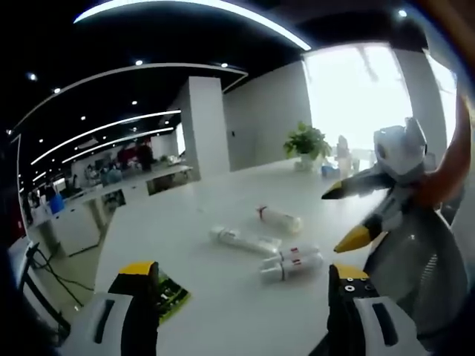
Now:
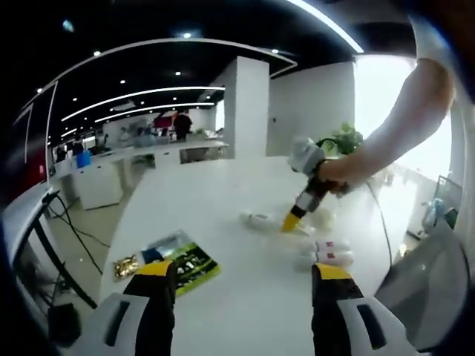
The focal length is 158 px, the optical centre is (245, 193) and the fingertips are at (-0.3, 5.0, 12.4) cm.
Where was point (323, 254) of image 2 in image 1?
[288, 262]
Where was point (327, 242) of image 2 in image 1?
[292, 249]
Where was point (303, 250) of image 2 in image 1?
[269, 261]
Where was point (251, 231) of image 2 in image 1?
[221, 251]
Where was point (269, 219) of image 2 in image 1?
[237, 235]
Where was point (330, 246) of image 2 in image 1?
[295, 252]
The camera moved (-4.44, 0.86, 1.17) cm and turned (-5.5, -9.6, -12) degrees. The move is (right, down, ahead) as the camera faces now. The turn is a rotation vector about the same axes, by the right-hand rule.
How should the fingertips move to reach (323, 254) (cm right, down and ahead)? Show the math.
Same point in image 1: (288, 262)
Lens distortion: too large to triangulate
Depth by eye ≈ 24.9 cm
Right of the camera ≈ 14.5 cm
Down from the camera ≈ 11.2 cm
From the fingertips = (right, down, depth) − fingertips = (14.5, 11.2, 24.9) − (-0.3, 5.0, 12.4) = (14.8, 6.2, 12.5) cm
Between the fingers? no
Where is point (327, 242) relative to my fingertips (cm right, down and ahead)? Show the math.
Same point in image 1: (292, 249)
Lens distortion: too large to triangulate
Depth by eye ≈ 27.5 cm
Right of the camera ≈ 16.6 cm
Down from the camera ≈ 10.0 cm
From the fingertips = (right, down, depth) − fingertips = (16.6, 10.0, 27.5) − (-0.3, 5.0, 12.4) = (16.9, 5.0, 15.1) cm
Between the fingers? no
